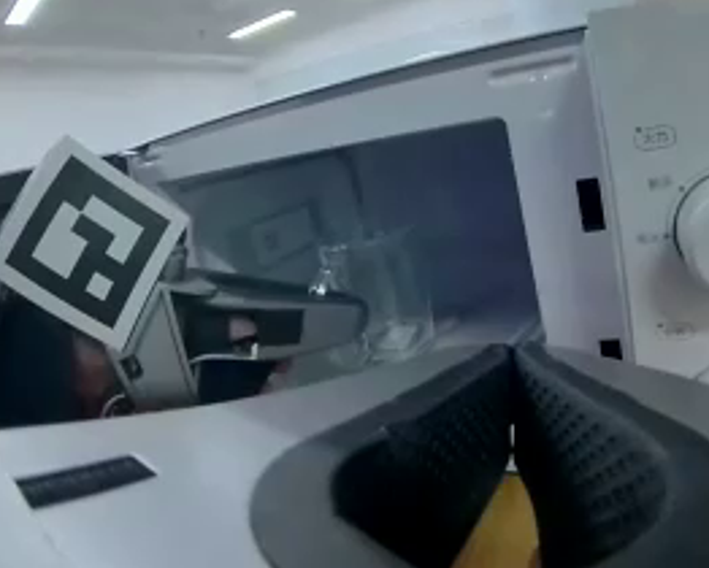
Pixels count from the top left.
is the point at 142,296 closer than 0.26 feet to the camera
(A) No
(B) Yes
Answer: (A) No
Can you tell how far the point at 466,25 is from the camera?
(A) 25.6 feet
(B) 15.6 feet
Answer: (B) 15.6 feet
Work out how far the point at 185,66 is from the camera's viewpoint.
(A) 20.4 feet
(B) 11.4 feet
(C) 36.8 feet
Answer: (A) 20.4 feet
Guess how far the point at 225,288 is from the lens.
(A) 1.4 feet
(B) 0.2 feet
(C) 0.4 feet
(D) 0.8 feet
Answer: (D) 0.8 feet
